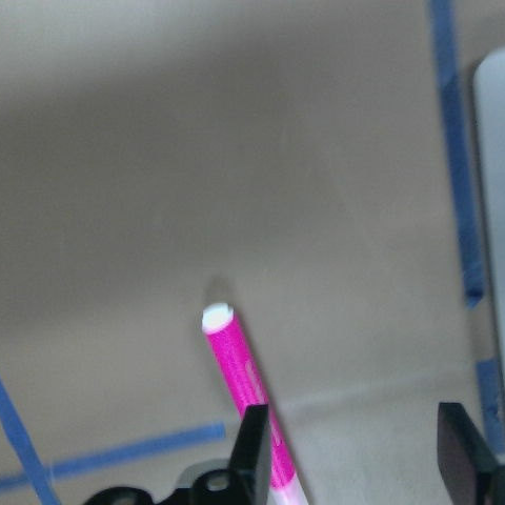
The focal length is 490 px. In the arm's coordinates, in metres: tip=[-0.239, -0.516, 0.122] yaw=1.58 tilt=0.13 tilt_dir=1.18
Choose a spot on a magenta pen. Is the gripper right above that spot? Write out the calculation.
Magenta pen: pixel (222, 330)
Where the gripper would land: (314, 324)
Error right in the image ≈ -0.050 m
Error up in the image ≈ 0.001 m
Image right, in the arm's axes = (cos(yaw), sin(yaw)) = (cos(1.58), sin(1.58)) = (-0.009, 1.000)
Image up, in the arm's axes = (-sin(yaw), cos(yaw)) = (-1.000, -0.009)
Move = error right × image right + error up × image up = -0.050 × (-0.009, 1.000) + 0.001 × (-1.000, -0.009) = (-0.001, -0.050) m
New position = tip + move = (-0.239, -0.516) + (-0.001, -0.050) = (-0.240, -0.566) m
Distance to move = √((-0.001)² + (-0.050)²) = 0.050 m
Lined up (within 0.02 m)? 0.050 ≥ 0.02, so no
